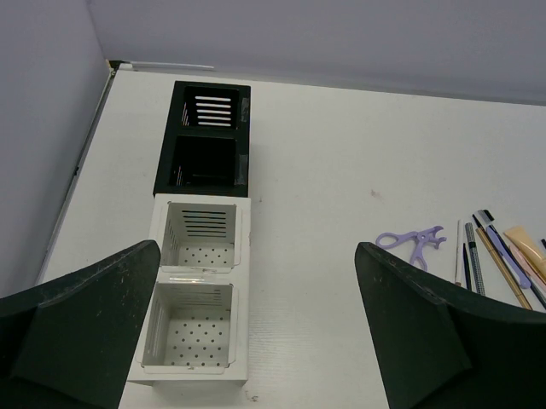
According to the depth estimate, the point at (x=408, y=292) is 95 millimeters from the camera.
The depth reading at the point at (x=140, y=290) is 130 millimeters.
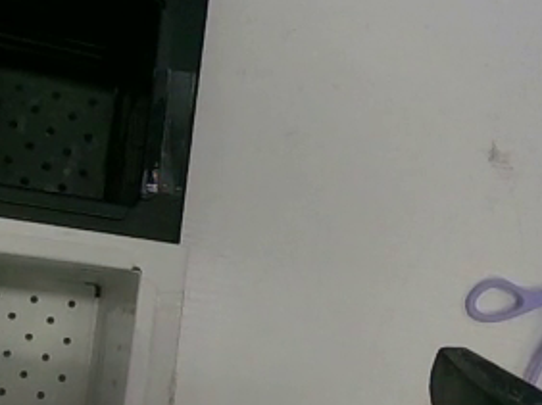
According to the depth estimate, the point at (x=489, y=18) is 475 millimeters from the camera.
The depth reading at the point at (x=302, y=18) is 433 millimeters.
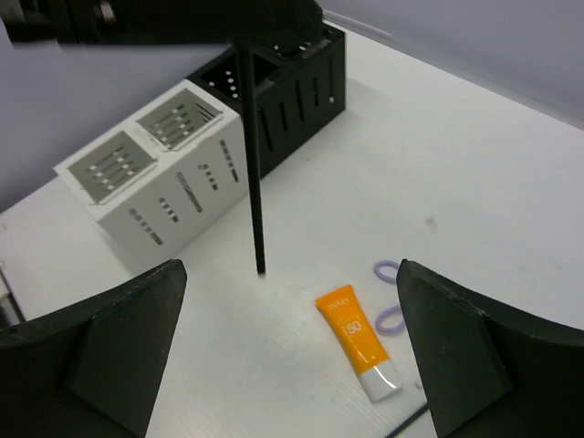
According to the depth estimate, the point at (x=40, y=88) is 523 millimeters from the camera.
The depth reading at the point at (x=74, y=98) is 563 millimeters.
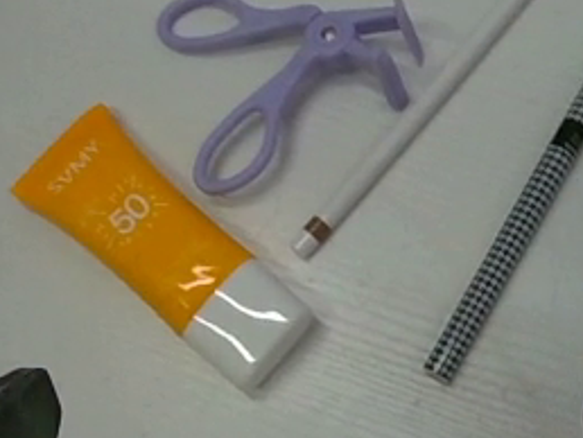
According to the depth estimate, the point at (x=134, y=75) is 335 millimeters from the camera.
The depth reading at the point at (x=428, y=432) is 271 millimeters.
